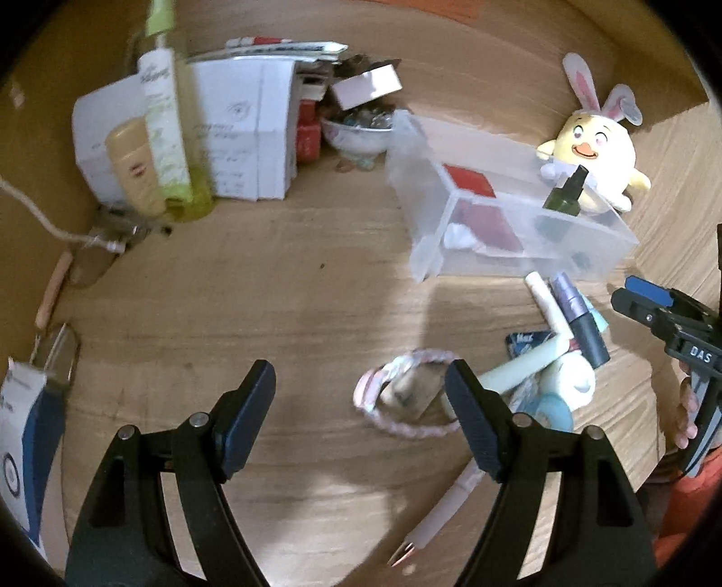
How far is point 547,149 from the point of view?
0.36 meters

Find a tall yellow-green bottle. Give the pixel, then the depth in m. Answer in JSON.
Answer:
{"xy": [164, 117], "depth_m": 0.136}

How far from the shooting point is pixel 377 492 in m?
0.11

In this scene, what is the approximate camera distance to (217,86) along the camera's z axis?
0.492ft

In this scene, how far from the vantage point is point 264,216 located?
0.747 feet

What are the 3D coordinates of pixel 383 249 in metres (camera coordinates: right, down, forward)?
(0.018, -0.034, 0.218)

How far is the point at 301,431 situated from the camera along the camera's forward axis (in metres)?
0.13

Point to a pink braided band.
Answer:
(406, 428)

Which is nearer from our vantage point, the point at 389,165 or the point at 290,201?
the point at 290,201

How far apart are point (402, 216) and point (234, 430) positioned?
0.23 metres

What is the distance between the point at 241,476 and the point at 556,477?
7.40 inches

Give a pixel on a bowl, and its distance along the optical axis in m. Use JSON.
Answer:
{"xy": [356, 131], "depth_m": 0.254}

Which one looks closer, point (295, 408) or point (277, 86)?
point (295, 408)

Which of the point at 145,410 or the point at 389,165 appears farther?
the point at 389,165

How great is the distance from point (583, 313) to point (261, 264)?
0.836ft

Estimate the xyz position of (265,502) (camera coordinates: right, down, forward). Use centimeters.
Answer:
(-4.7, 10.3, 10.1)

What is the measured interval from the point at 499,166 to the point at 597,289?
7.46 inches

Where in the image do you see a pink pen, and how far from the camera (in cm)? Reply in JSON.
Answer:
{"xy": [444, 514], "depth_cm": 9.8}

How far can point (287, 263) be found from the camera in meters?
0.20

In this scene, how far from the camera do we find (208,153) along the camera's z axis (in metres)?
0.20

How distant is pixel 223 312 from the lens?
16.5 cm
